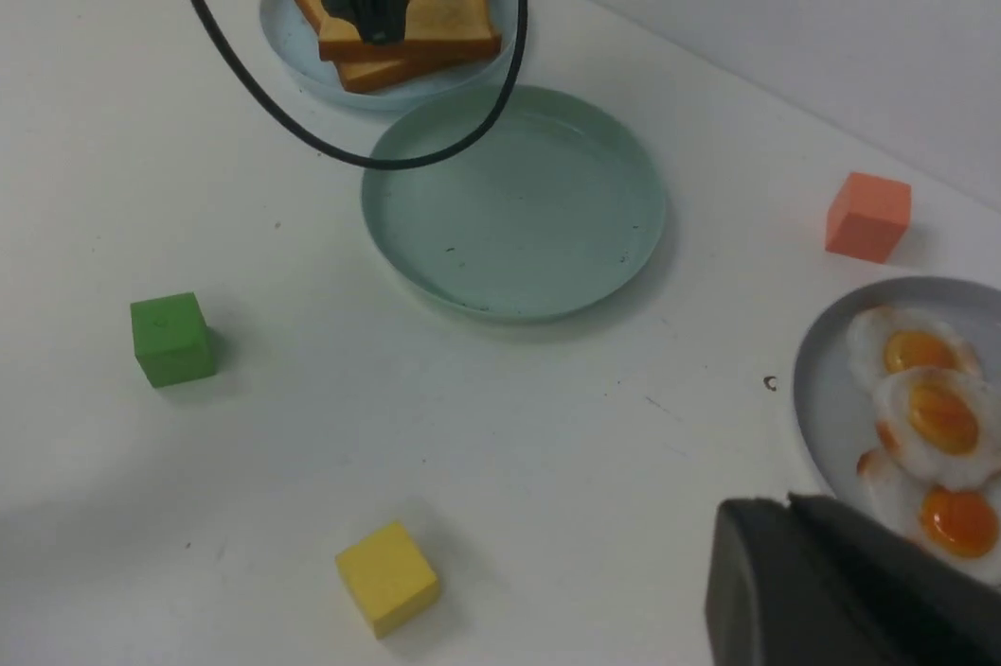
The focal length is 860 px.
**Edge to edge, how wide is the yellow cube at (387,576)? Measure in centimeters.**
Roughly 3.8 cm.

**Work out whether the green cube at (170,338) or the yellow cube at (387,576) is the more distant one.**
The green cube.

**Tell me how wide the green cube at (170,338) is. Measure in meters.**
Roughly 0.040 m.

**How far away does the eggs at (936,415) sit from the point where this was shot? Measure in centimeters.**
Roughly 44.6 cm.

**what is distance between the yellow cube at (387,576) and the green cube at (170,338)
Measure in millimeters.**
Roughly 173 mm.

